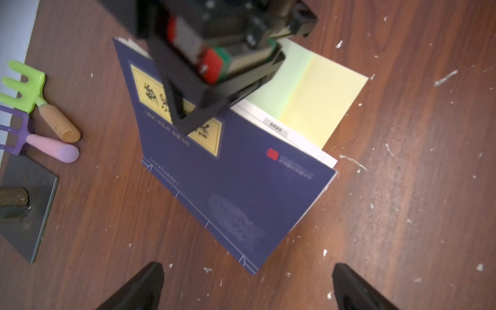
| forward distance from fingertips along the gripper's pointing direction to the book @ column 245, row 181 | 4.2 cm |
| sideways and up-down TCP shift to the book @ column 245, row 181 | left by 0.2 cm; up by 2.0 cm |
